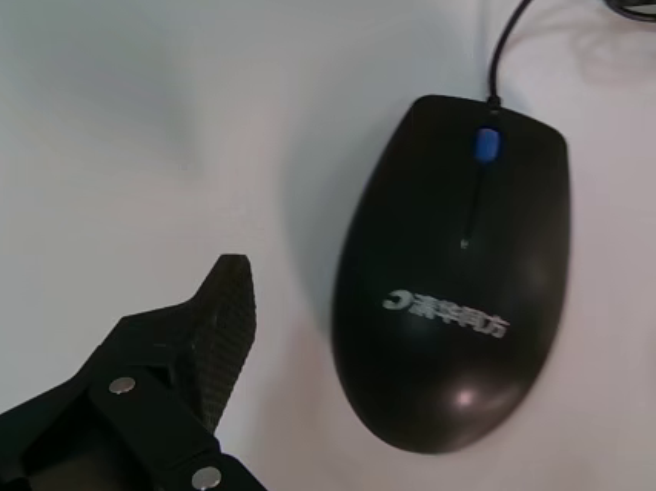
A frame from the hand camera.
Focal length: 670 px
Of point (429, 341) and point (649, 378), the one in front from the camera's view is point (429, 341).
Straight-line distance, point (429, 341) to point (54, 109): 15 cm.
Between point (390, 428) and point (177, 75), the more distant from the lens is point (177, 75).
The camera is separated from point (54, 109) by 23 cm.
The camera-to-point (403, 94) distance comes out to 24 cm.
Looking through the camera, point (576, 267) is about 21 cm away.
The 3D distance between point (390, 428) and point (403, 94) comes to 12 cm.
